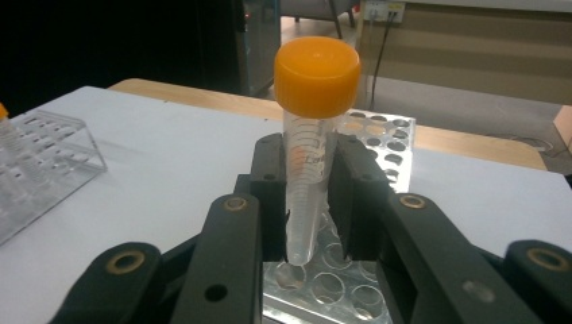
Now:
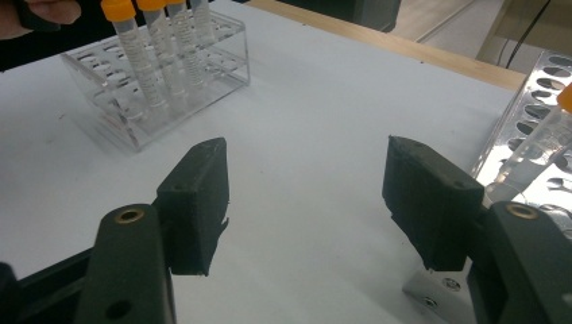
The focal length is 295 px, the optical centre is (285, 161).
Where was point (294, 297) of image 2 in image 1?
out of view
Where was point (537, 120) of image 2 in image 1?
hidden
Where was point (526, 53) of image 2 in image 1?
[385, 83]
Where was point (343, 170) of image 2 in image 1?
[191, 233]
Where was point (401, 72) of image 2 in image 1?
[248, 131]
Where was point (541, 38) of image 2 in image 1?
[390, 71]
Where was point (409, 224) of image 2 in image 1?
on the gripper
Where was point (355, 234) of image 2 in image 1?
hidden
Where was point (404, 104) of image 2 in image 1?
[248, 160]
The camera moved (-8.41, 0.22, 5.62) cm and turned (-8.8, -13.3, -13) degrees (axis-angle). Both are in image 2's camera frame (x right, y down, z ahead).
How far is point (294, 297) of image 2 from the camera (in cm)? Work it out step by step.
Match in image 1: out of view, so can't triangulate
Depth ≈ 18.6 cm
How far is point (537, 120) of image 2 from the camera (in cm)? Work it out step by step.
Match in image 1: hidden, so can't triangulate
Depth ≈ 19.4 cm
